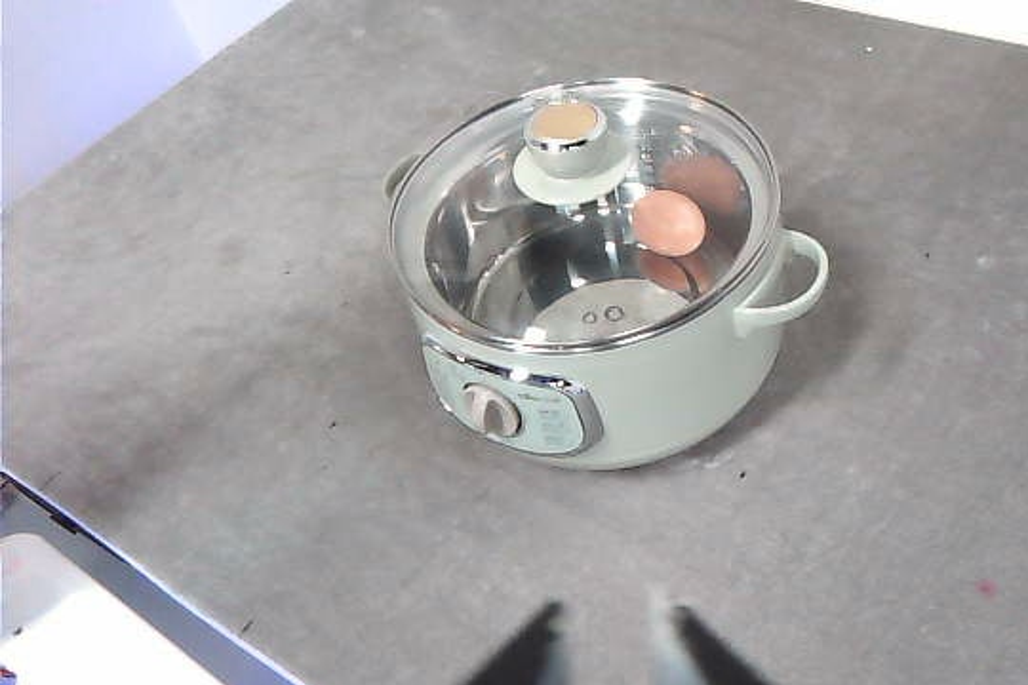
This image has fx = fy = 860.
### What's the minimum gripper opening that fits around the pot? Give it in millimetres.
245

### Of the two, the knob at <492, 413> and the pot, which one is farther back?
pot

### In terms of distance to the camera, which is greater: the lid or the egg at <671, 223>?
egg

